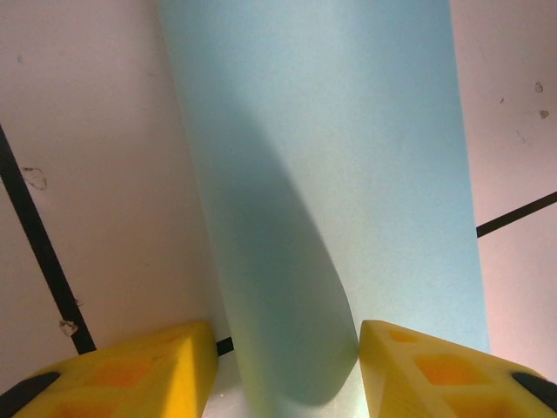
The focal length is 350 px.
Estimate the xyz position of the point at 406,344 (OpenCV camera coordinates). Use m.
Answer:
(0.029, 0.030, 0.076)

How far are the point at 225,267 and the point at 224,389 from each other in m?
0.035

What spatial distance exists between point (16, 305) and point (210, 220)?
0.047m

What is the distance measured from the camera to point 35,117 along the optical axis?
75 mm

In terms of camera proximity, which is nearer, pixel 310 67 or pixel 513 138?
pixel 310 67

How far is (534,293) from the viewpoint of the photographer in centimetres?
13.1

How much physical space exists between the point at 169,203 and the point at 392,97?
0.072 m

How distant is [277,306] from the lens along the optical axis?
0.095 meters

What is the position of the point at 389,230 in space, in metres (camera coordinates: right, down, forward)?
(0.035, 0.006, 0.107)

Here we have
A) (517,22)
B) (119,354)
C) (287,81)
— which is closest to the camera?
(119,354)

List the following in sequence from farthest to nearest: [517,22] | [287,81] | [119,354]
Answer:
[517,22] > [287,81] > [119,354]

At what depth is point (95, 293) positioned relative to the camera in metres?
0.082

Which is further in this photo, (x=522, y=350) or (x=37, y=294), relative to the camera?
(x=522, y=350)

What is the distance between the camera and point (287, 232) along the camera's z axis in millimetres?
96

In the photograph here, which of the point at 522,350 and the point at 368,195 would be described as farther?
the point at 522,350

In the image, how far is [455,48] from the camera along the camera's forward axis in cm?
10.9

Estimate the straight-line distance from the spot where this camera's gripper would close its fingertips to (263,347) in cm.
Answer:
0.6

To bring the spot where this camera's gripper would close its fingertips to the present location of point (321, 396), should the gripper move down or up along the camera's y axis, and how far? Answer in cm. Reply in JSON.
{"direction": "down", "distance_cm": 2.1}

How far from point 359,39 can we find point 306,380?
0.099m

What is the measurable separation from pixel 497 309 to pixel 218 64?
12.7cm

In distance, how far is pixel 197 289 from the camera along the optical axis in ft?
0.295

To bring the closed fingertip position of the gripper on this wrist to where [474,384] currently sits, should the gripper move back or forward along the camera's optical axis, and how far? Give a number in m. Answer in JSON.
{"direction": "back", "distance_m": 0.031}

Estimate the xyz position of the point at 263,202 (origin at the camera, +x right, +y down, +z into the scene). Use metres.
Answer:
(-0.004, -0.002, 0.093)

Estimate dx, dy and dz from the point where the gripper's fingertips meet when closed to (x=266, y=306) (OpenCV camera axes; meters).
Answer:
(-0.004, -0.008, 0.000)

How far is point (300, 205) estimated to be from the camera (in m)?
0.097

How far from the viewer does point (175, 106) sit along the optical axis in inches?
3.31

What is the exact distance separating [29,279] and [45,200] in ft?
0.061
